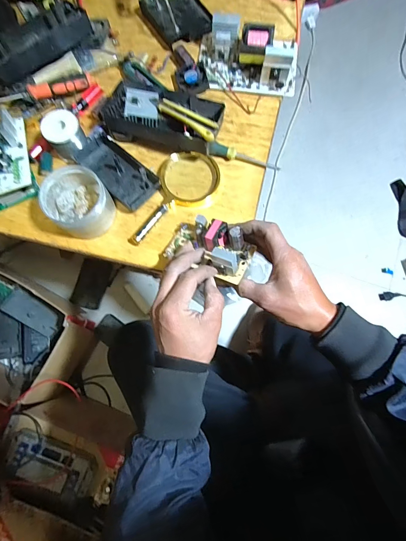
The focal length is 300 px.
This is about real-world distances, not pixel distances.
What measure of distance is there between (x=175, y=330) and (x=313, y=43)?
1.339 meters

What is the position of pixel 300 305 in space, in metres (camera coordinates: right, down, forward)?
(0.114, 0.041, 0.350)

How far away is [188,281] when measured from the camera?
13.56 inches

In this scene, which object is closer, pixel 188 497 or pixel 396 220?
pixel 188 497

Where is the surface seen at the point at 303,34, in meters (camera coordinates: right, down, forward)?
(0.394, -0.922, 1.170)

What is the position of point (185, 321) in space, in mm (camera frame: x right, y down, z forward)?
(-19, 56, 331)

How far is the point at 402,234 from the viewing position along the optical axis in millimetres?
992

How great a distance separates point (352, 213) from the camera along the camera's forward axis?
102.0 centimetres

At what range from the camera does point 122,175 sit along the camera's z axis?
0.459 meters

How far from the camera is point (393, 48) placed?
115.7 cm

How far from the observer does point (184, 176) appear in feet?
1.514

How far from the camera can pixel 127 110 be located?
0.433 metres

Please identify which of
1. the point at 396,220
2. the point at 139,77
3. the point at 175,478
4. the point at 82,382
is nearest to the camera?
the point at 175,478

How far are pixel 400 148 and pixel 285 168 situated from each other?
420 mm

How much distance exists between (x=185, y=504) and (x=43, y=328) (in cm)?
67.6

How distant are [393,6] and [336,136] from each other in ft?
1.951

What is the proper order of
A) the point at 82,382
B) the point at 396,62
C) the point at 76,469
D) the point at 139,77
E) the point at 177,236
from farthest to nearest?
the point at 396,62
the point at 82,382
the point at 76,469
the point at 139,77
the point at 177,236

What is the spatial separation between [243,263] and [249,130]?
0.235 metres

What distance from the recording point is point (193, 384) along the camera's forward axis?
1.091 ft

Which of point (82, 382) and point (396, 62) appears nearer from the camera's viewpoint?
point (82, 382)

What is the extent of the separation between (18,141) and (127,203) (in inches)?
7.32

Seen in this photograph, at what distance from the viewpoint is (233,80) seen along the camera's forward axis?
49.6 cm

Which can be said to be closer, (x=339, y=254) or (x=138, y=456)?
(x=138, y=456)
